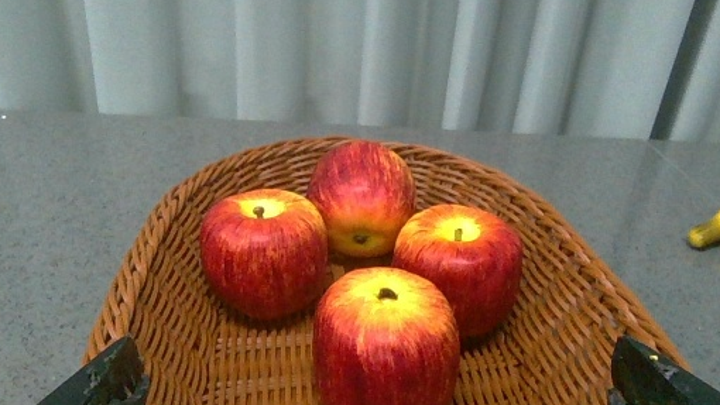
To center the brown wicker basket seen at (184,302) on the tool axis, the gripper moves 8.0 cm left and 11.7 cm down.
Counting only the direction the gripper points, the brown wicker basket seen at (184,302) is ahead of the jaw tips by 16.5 cm.
